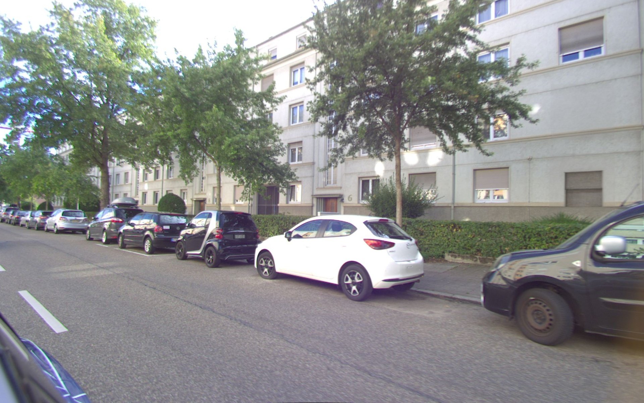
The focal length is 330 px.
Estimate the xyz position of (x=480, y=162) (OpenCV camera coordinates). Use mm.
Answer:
(8274, -1843, 16909)

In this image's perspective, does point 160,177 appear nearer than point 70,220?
No

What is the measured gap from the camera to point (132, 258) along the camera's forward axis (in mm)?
10248

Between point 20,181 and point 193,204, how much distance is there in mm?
27306

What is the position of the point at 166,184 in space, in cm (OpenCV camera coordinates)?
(-1808, -180, 4020)

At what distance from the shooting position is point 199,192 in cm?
3571

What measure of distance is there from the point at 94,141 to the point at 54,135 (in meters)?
2.95

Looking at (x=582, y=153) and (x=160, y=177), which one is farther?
(x=160, y=177)

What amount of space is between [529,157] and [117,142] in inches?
1273

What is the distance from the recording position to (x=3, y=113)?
2293 centimetres

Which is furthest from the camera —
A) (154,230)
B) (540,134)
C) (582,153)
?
(540,134)

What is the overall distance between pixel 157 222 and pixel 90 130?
22037mm

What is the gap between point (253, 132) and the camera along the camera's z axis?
1508 cm

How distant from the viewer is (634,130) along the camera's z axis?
13222mm

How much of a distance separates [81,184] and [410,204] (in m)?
36.4

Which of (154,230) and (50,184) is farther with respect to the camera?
(50,184)

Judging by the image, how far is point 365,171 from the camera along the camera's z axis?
70.3ft

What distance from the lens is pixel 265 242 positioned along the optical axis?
759cm

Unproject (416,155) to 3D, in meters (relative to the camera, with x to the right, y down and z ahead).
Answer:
(5.71, -2.51, 19.18)

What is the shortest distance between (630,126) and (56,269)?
19838 millimetres

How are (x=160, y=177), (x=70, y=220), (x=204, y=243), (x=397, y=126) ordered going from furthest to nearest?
(x=160, y=177) > (x=70, y=220) > (x=397, y=126) > (x=204, y=243)

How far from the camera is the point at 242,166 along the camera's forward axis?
1710cm

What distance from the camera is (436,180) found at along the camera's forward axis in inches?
728
